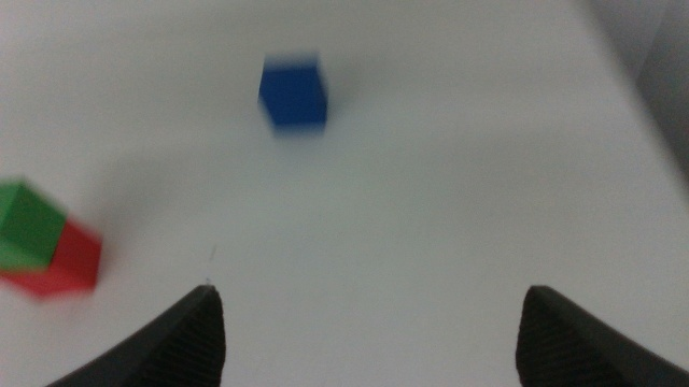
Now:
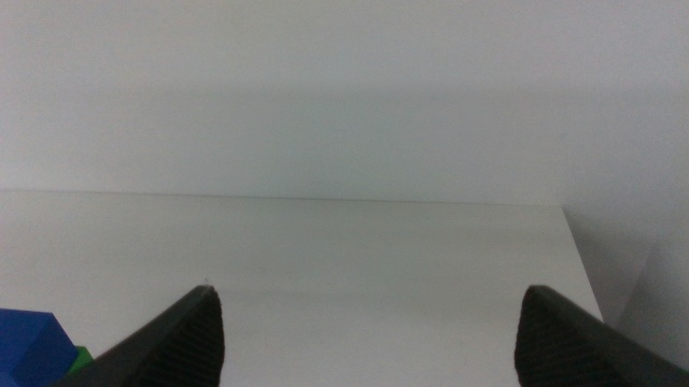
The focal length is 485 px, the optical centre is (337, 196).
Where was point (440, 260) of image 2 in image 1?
[426, 31]
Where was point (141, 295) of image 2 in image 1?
[97, 130]
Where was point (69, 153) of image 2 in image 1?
out of view
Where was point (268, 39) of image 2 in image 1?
out of view
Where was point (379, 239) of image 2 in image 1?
[353, 23]
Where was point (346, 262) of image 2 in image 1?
[318, 55]
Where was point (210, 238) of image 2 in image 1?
[161, 59]
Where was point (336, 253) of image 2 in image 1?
[306, 47]
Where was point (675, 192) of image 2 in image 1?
out of view
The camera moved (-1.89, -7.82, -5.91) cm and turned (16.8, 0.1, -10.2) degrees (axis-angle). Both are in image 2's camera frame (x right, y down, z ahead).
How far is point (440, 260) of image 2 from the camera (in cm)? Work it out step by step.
Match in image 1: (426, 31)
Lens distortion: small
Corrected for the turn = (426, 31) rotated by (-16.8, -0.1, 10.2) degrees = (435, 196)
Disparity in y = 196 − 260 = -64 px
Pixels from centre = 196 − 196 = 0 px
Depth = (focal length × move down − pixels from centre × move ahead) ÷ disparity = (485 × (-7.82) − 0 × (-5.91)) ÷ (-64) = (-3792.7 − 0) ÷ (-64) = -3792.7 ÷ (-64) = 59.3 cm
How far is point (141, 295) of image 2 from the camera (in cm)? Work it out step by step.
Match in image 1: (97, 130)
Lens distortion: small
Corrected for the turn = (97, 130) rotated by (-16.8, -0.1, 10.2) degrees = (101, 231)
Disparity in y = 231 − 295 = -64 px
Pixels from centre = 231 − 196 = 35 px
Depth = (focal length × move down − pixels from centre × move ahead) ÷ disparity = (485 × (-7.82) − 35 × (-5.91)) ÷ (-64) = (-3792.7 − (-206.85)) ÷ (-64) = -3585.85 ÷ (-64) = 56.0 cm
